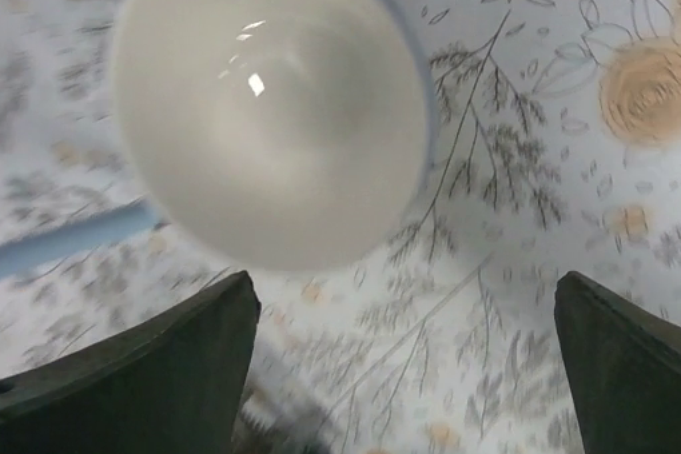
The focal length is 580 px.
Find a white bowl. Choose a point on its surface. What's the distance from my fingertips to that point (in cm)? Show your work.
Where the fingertips would meet: pixel (404, 284), depth ≈ 14.9 cm
White bowl: pixel (274, 99), depth ≈ 25.8 cm
Ahead = object depth - fingertip depth = 25.8 - 14.9 = 10.9 cm
Right of the fingertips ≈ -5.9 cm
Down from the fingertips ≈ -6.9 cm
Distance = sqrt(ahead^2 + right^2 + down^2) = sqrt(10.9^2 + (-5.9)^2 + (-6.9)^2) = 14.2 cm
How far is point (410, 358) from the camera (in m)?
0.285
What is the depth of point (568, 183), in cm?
23.8
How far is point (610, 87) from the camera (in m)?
0.222
